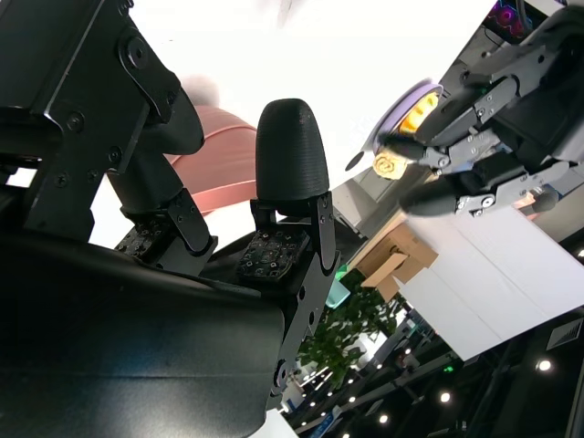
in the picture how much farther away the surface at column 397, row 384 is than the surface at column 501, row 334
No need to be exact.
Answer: About 2.7m
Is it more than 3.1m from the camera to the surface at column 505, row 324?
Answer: No
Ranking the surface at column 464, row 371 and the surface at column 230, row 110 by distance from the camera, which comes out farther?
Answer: The surface at column 464, row 371
